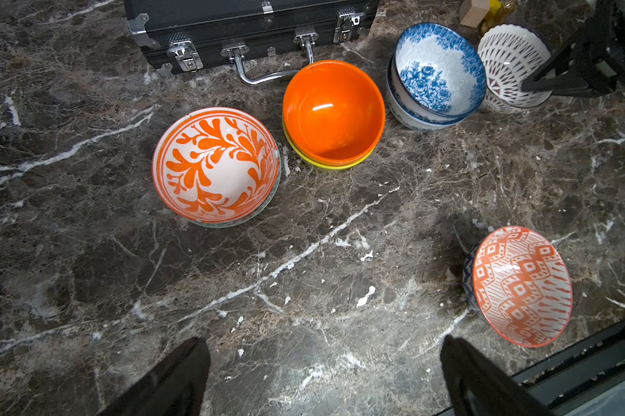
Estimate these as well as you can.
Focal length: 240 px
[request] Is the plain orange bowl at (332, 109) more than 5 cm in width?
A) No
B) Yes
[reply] B
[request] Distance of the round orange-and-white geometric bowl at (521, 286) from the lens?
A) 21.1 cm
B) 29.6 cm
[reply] B
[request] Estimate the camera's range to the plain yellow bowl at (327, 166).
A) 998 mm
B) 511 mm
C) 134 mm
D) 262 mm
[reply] D
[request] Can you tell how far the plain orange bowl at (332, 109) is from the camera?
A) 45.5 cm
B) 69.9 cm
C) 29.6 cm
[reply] C
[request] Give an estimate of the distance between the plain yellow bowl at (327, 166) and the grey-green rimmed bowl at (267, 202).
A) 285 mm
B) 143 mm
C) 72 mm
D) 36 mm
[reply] C
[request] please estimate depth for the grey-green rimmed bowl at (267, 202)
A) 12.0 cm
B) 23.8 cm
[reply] B
